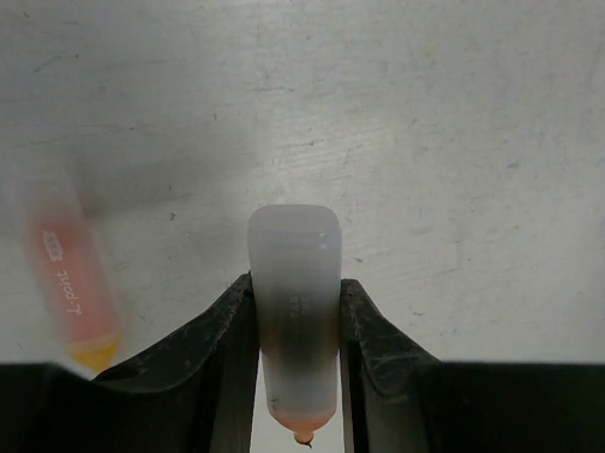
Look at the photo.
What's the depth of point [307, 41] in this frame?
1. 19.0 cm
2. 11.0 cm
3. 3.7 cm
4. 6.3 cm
1

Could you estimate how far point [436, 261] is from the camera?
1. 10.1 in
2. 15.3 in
1

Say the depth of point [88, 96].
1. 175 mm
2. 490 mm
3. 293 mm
1

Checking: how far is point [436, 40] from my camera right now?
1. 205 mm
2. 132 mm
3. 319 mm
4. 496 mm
1

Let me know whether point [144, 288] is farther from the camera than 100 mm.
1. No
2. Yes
2

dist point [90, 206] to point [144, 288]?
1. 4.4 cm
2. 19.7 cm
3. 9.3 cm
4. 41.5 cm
1

